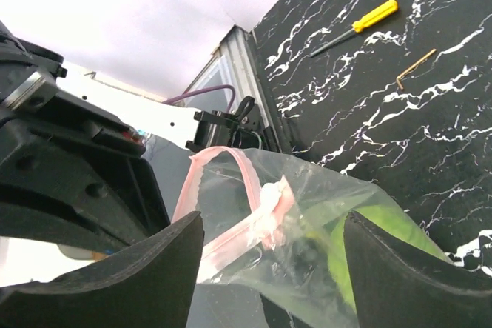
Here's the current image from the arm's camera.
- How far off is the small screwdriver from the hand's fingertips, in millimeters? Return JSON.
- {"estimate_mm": 434}
